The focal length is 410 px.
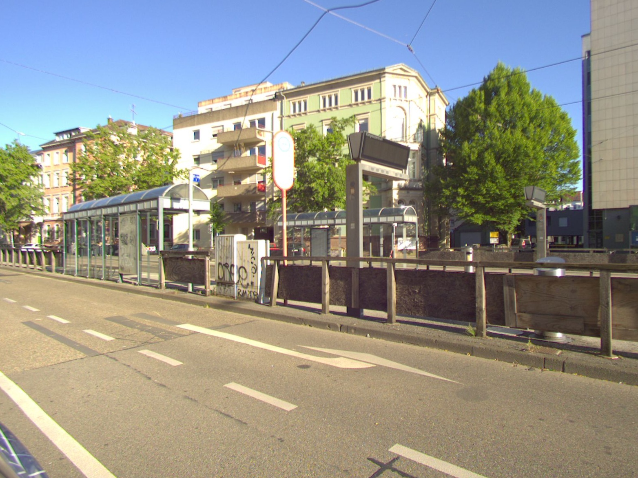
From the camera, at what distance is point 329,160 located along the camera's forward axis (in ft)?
125

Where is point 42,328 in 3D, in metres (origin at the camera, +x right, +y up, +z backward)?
(-4.76, -1.50, -7.11)

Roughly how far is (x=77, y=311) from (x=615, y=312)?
9.58 m

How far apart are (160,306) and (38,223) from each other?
65.3 meters

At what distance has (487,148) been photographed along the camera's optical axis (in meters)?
29.8

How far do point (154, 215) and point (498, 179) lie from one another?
909 inches

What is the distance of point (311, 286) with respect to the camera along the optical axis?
7.73 m

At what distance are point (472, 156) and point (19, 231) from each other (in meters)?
68.0

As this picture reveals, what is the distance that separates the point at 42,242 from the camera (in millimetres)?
61391

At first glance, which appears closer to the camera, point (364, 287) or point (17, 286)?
point (364, 287)

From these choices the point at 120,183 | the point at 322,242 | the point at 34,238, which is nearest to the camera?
the point at 322,242

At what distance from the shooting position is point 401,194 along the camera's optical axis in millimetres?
34289

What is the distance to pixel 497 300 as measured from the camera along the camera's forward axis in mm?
5392

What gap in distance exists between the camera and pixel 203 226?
4556cm

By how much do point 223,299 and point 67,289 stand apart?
686cm

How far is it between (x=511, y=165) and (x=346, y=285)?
89.8 feet

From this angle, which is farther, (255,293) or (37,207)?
(37,207)

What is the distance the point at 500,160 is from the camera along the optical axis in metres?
32.7

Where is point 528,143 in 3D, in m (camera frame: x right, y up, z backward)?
(14.28, 6.31, -27.40)

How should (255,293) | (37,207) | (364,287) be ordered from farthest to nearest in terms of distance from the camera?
(37,207) > (255,293) > (364,287)

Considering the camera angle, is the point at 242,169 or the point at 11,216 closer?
the point at 242,169

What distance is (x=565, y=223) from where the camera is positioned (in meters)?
63.5

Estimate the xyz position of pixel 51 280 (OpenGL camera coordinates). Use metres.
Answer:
(-10.57, -1.60, -16.29)
